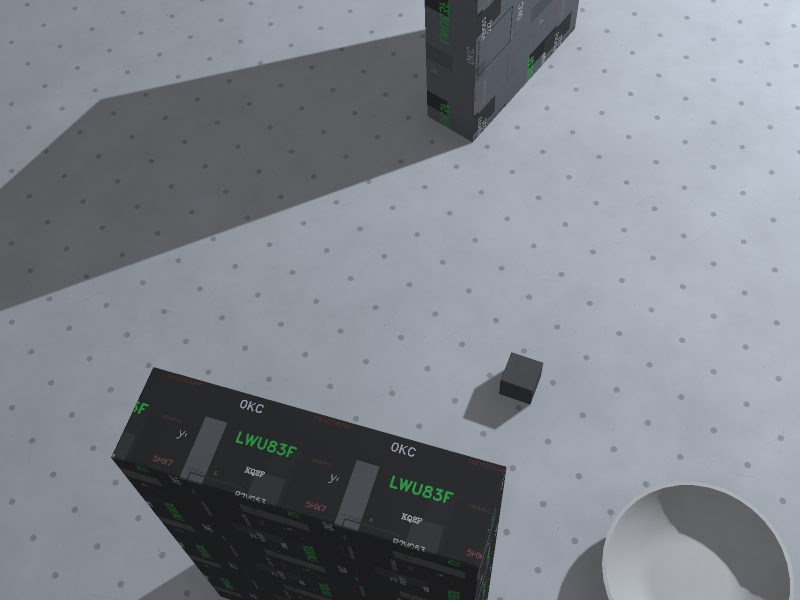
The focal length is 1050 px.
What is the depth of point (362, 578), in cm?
61.8
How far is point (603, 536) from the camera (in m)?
0.84
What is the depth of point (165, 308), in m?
0.95
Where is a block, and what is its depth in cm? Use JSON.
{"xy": [520, 378], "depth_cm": 87.6}
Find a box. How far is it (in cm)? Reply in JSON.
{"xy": [308, 499], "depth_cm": 54.0}
